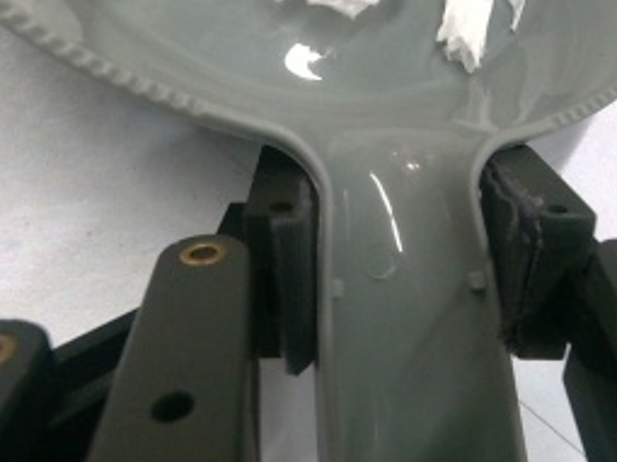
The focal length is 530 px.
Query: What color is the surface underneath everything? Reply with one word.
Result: White
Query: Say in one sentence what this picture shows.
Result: Two dark gripper jaws are closed around the handle of a glossy grey pan-like object with white scraps in it.
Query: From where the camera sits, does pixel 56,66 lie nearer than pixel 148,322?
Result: No
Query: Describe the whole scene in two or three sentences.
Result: A dark gripper holds the handle of a shiny grey object that looks like a dustpan or shallow pan, with one jaw on each side. A few white, torn-looking scraps lie in its wide part at the top. The surface below is pale and plain.
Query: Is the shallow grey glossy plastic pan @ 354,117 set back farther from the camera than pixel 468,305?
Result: Yes
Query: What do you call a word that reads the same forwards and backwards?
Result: A palindrome
